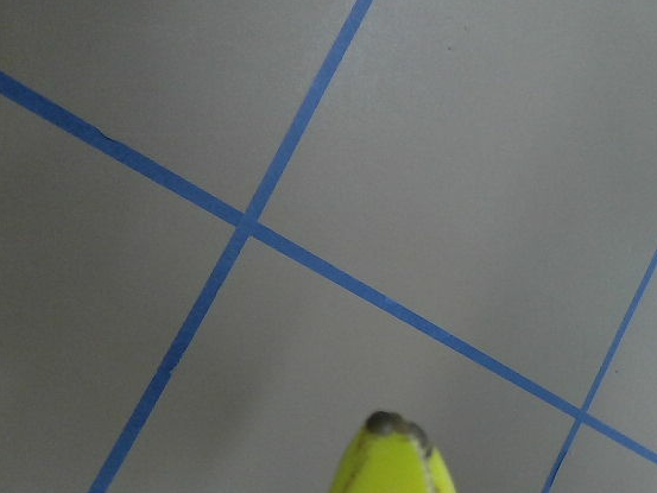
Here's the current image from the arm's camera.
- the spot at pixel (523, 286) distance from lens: 47.5 cm
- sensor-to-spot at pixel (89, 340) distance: 32.5 cm
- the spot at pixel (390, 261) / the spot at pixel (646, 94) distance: 31.1 cm
